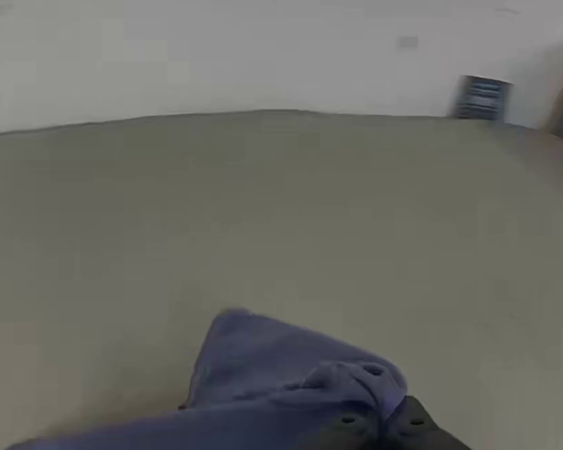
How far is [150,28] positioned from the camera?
2.437 feet

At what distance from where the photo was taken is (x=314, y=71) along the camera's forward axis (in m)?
0.883

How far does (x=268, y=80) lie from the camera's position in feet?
2.867

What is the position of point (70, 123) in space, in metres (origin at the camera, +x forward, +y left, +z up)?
(0.813, 0.497, 0.229)

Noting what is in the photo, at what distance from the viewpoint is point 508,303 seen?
444 millimetres

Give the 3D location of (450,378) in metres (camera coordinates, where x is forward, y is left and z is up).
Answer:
(0.360, -0.171, -0.164)

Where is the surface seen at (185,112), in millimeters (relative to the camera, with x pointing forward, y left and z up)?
(872, 231, 255)

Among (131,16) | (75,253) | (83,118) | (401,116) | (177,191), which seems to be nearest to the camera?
(75,253)

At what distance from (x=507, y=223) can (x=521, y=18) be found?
0.710 m

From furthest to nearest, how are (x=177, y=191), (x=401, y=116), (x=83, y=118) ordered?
(x=401, y=116) → (x=83, y=118) → (x=177, y=191)

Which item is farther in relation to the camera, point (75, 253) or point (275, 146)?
point (275, 146)

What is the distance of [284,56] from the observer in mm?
845

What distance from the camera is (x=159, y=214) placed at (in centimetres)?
55.1

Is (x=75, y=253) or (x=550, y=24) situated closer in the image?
(x=75, y=253)

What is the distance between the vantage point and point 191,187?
2.000 ft

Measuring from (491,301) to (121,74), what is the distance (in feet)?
2.747

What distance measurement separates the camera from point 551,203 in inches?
25.50

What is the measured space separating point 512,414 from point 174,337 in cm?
36.3

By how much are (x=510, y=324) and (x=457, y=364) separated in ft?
0.359

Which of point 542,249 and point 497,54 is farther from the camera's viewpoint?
point 497,54

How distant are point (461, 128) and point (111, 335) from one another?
92.4cm

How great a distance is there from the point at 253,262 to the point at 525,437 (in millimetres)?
372

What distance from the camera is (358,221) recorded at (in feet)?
1.859
